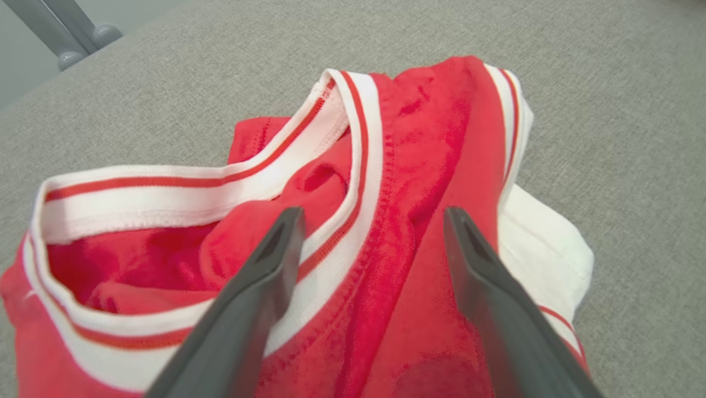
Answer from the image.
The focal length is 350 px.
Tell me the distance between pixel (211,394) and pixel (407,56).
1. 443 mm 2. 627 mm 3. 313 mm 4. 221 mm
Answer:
4
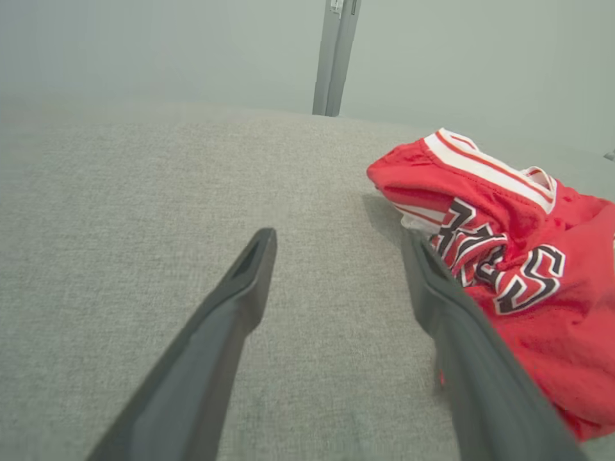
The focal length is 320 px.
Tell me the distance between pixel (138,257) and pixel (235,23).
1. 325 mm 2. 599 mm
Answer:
2
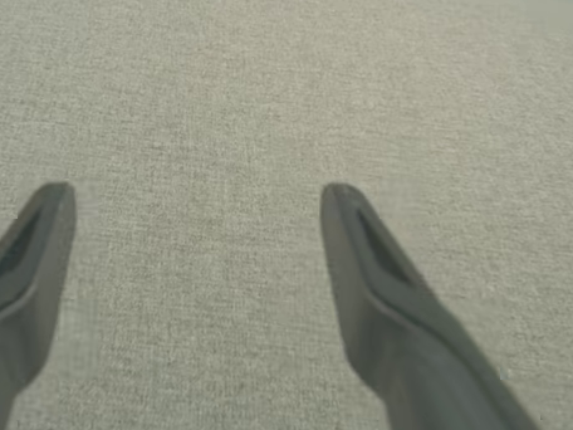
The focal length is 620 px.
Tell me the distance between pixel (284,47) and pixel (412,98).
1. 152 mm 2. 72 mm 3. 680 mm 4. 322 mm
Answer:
2
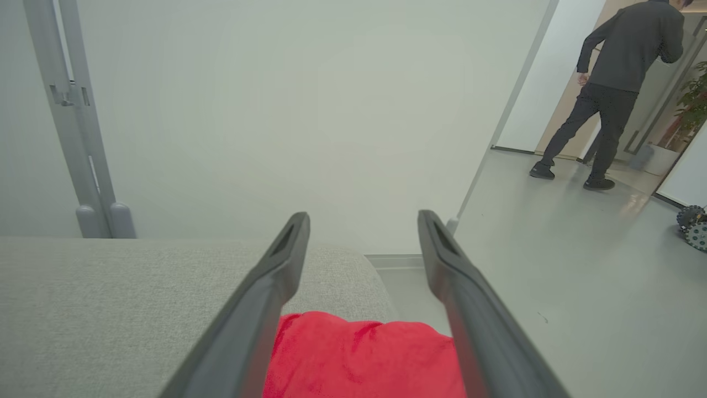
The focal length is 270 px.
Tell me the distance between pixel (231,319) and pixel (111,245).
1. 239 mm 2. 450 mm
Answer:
2
